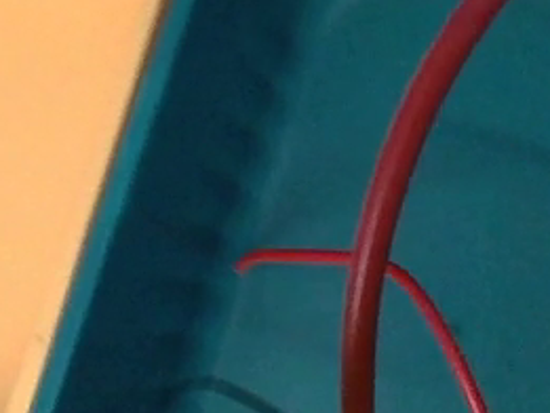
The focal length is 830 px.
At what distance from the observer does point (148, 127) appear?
19.4cm

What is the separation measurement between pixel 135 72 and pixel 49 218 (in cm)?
8.8

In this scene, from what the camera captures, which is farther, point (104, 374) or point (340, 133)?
point (340, 133)

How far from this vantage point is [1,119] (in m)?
0.277

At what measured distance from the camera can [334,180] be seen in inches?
9.61

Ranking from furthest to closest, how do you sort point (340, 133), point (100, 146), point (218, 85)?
point (340, 133) → point (218, 85) → point (100, 146)

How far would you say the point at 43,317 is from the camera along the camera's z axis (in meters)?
0.195

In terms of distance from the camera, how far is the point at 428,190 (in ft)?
0.777

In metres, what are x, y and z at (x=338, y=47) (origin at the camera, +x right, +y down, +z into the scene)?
(0.019, -0.048, 0.247)

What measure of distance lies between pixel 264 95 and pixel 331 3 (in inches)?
1.38

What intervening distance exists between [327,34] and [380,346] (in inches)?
3.68

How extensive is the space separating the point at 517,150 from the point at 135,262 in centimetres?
11.0

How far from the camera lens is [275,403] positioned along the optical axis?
241mm

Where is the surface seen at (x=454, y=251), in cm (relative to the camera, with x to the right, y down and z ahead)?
(5.1, 1.3, 23.3)

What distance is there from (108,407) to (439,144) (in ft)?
0.379

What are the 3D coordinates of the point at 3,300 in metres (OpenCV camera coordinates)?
(-0.085, 0.029, 0.269)

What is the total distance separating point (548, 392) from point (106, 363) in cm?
11.7

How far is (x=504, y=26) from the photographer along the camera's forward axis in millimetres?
236

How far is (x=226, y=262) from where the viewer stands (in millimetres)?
244

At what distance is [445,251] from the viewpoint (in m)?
0.234

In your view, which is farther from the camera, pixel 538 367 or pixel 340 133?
pixel 340 133

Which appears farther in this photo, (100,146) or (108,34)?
(108,34)

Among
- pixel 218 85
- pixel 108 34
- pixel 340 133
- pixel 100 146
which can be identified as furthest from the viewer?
pixel 108 34
